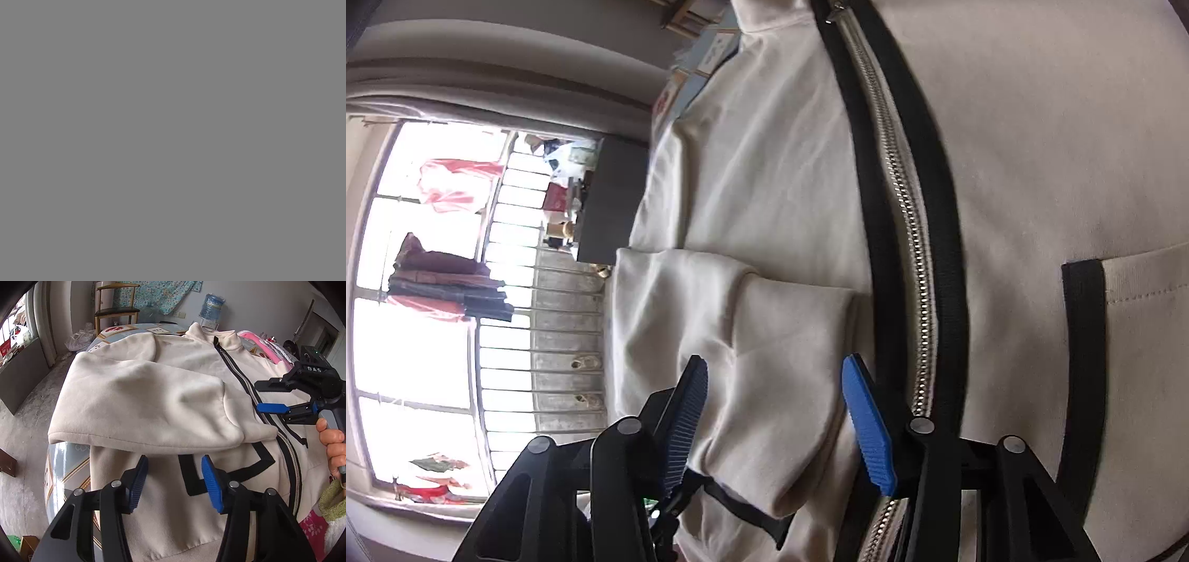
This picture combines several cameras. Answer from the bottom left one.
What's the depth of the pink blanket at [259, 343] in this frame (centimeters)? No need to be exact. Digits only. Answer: 51
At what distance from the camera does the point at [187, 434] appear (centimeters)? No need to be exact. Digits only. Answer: 12
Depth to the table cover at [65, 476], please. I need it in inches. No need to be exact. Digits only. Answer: 4
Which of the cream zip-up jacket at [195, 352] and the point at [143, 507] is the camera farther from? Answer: cream zip-up jacket at [195, 352]
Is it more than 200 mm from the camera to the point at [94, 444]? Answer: no
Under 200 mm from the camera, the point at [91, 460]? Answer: yes
